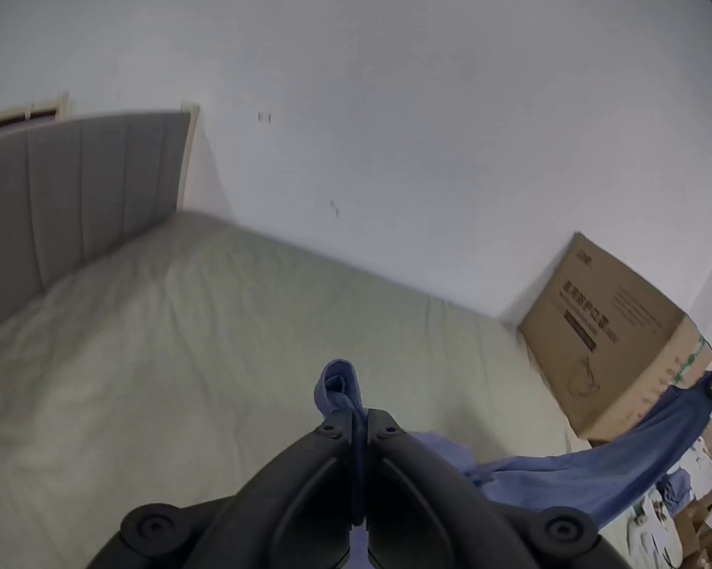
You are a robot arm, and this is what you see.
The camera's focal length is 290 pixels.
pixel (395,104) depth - 31.4 inches
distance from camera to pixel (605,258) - 30.1 inches
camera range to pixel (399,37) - 26.9 inches
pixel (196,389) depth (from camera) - 16.6 inches
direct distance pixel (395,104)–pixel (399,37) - 9.3 inches
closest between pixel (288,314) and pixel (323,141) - pixel (288,314)
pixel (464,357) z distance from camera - 31.2 inches
